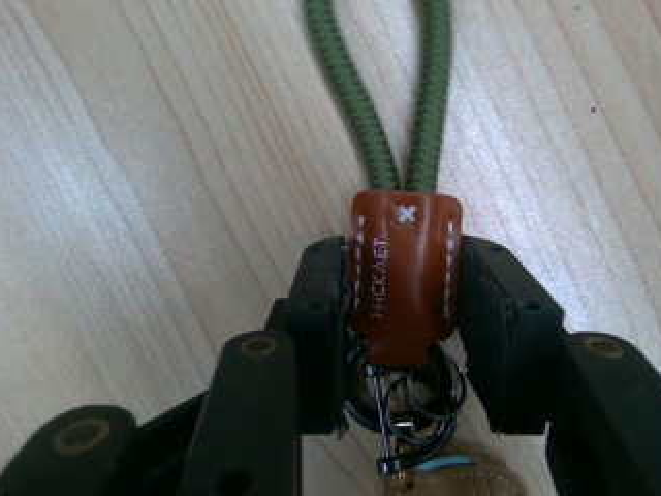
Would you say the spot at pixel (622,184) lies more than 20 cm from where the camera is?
no
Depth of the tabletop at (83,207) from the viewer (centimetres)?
11.6
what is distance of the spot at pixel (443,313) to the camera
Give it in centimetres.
8.4
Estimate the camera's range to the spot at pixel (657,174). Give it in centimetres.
10.2
